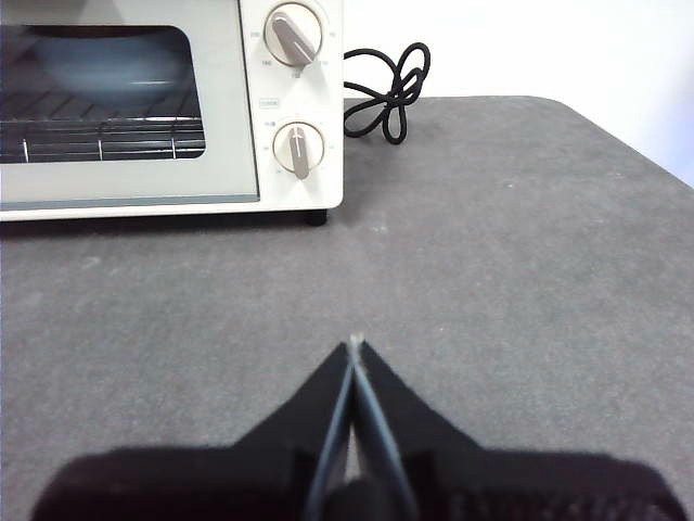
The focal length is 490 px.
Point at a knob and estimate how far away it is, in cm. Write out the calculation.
Location: (293, 26)
Endpoints: (265, 35), (321, 35)
Size in the image = 321 - 265 = 56 px
Real size ≈ 3.5 cm
Distance from the camera = focal length · real size / size in the image = 490 · 3.5 / 56 = 30.6 cm
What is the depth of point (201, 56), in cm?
31.3
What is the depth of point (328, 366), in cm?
11.1
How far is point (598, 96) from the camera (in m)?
0.78
